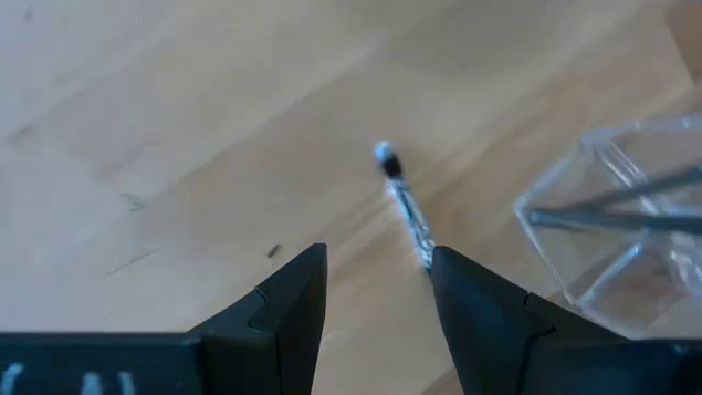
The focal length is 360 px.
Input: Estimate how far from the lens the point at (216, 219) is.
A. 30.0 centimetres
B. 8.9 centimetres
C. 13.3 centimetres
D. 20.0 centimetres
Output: C.
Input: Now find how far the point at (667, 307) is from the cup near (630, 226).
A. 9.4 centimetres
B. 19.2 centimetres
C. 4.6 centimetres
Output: C.
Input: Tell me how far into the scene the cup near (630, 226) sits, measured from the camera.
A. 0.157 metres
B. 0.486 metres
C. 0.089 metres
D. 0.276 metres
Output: A.
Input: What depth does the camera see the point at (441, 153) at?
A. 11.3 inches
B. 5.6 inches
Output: B.
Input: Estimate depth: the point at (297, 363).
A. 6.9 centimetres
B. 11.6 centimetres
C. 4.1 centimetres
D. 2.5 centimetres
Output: A.
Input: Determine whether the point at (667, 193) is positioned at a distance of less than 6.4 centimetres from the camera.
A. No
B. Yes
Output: A.
